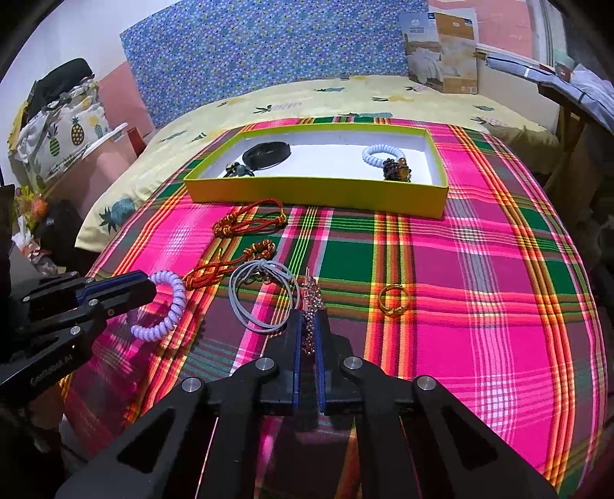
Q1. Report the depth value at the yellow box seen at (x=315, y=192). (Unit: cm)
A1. 20.3 centimeters

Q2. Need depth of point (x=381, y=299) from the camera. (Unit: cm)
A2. 14.5 centimeters

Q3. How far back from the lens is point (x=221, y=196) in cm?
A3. 24.0 centimeters

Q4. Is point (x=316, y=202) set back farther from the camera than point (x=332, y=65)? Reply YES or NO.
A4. NO

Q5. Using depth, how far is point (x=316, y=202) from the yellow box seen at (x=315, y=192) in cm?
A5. 1.1 centimeters

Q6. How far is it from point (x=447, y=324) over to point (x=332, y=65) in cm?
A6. 154.7 centimeters

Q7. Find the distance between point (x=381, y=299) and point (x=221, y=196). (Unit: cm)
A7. 19.3 centimeters

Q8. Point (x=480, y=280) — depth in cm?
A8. 13.9 centimeters

